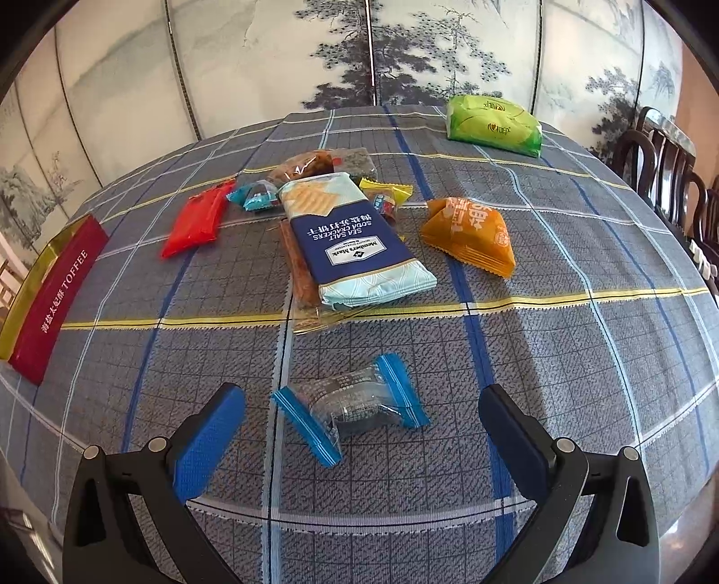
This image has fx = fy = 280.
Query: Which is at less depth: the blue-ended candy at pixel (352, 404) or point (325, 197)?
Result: blue-ended candy at pixel (352, 404)
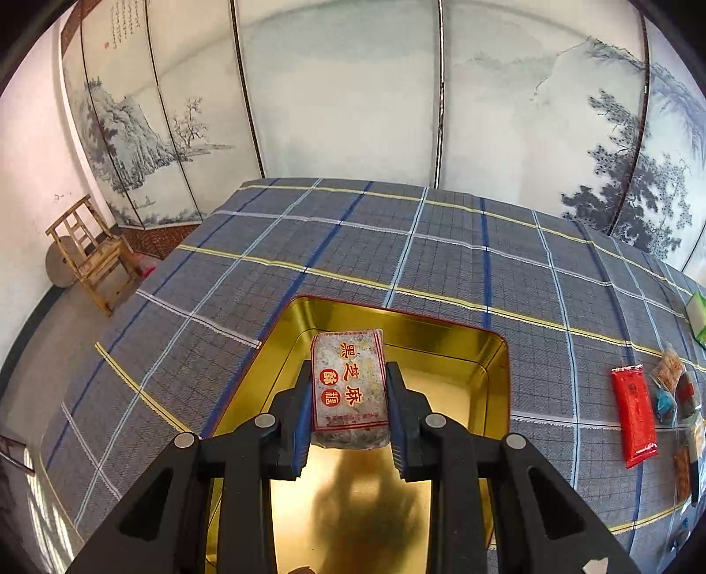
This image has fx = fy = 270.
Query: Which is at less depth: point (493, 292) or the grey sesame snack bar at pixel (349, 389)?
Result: grey sesame snack bar at pixel (349, 389)
